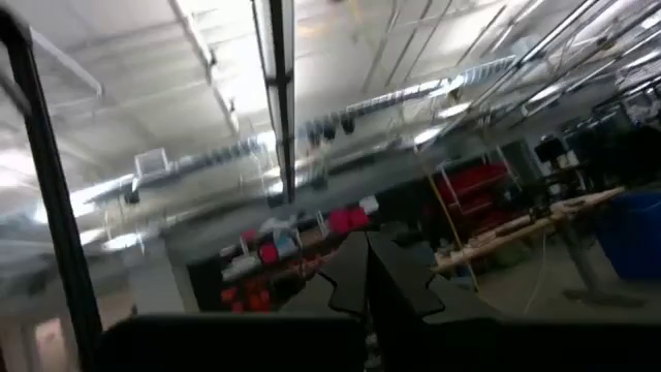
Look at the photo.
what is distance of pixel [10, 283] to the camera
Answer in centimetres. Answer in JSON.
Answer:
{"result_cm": 361.1}
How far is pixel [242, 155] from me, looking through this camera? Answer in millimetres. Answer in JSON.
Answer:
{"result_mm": 3760}
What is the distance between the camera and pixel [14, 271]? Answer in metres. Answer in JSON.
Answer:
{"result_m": 3.651}
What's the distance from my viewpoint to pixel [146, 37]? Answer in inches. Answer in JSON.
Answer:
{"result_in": 87.2}
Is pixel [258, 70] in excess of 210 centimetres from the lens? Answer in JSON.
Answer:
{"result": true}
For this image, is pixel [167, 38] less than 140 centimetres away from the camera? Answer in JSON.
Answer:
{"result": false}
